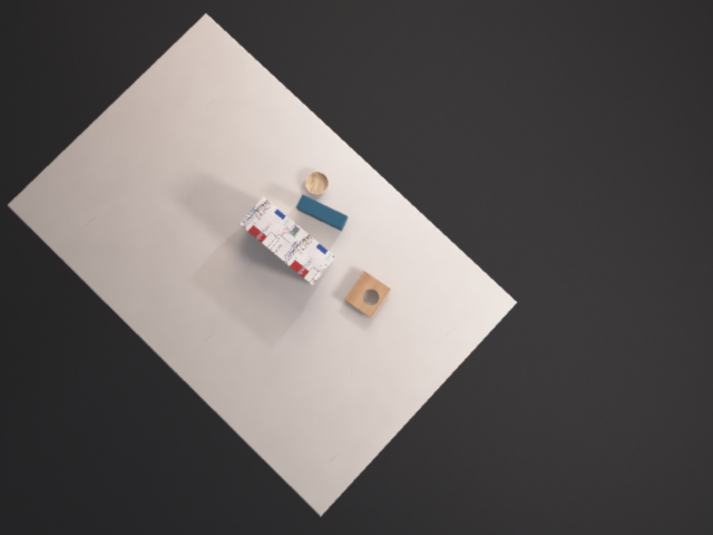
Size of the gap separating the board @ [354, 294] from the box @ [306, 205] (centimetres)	10
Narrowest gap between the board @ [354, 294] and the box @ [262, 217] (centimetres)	7
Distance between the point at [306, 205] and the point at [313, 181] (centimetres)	7
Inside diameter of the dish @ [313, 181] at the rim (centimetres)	5
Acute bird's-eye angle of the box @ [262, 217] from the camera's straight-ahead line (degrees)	55
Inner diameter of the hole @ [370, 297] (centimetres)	4
